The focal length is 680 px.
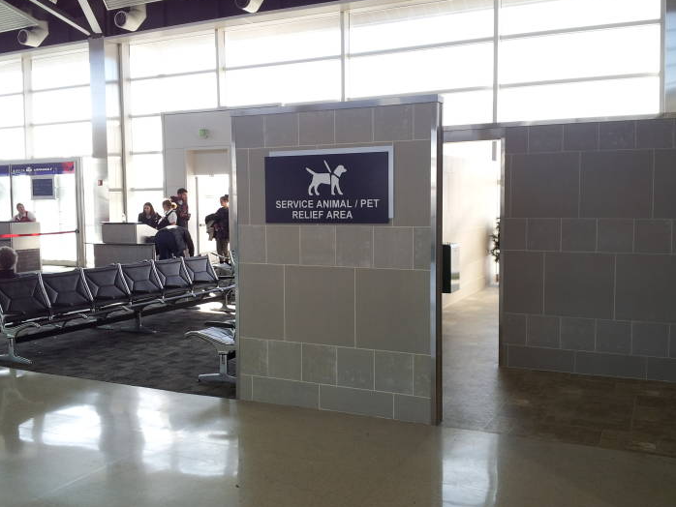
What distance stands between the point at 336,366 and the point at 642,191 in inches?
130

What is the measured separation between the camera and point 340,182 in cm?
511

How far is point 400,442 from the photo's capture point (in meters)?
4.52

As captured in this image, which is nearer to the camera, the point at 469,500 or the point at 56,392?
the point at 469,500

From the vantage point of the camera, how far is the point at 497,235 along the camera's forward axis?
14236 mm

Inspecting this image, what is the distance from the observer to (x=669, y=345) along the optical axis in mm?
6209

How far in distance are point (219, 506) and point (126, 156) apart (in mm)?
15329

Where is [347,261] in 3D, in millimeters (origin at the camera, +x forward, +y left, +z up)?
(5112, -69, -62)

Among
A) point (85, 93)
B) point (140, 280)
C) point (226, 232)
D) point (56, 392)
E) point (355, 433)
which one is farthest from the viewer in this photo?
point (85, 93)

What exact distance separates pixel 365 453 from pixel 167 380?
2571mm

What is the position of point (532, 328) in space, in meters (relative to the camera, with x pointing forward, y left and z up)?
(6.73, -1.91, -0.74)

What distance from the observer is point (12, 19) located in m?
17.1

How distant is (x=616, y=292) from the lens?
251 inches

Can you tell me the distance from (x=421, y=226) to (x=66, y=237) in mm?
15601

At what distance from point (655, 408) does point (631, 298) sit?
50.8 inches

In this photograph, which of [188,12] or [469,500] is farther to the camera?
[188,12]

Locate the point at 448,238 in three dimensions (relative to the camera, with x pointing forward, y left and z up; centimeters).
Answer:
(1103, -179, 24)

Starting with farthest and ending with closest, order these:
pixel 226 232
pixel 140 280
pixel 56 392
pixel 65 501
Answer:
pixel 226 232
pixel 140 280
pixel 56 392
pixel 65 501

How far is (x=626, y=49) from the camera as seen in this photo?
11926mm

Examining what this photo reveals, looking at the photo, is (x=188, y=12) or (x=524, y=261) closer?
(x=524, y=261)

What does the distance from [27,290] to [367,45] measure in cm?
930

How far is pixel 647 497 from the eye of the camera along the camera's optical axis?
364 centimetres

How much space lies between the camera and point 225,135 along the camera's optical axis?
15.5 m
